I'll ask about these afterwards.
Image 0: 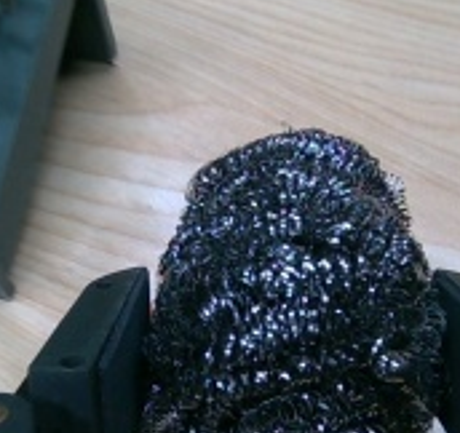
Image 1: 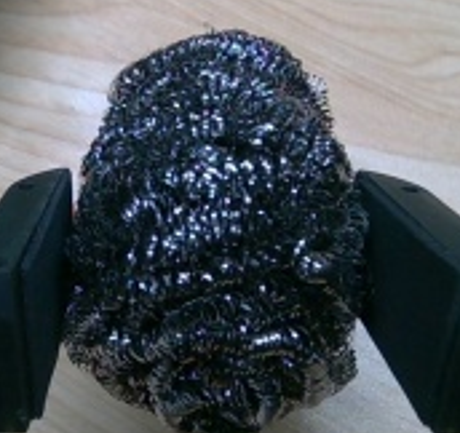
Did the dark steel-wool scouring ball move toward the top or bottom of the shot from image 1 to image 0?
bottom
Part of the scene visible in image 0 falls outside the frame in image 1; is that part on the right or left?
left
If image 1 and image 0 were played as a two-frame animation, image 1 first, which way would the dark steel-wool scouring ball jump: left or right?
right
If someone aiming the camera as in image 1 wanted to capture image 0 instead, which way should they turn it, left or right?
left
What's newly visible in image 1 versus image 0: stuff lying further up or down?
down
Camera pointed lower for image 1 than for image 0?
yes
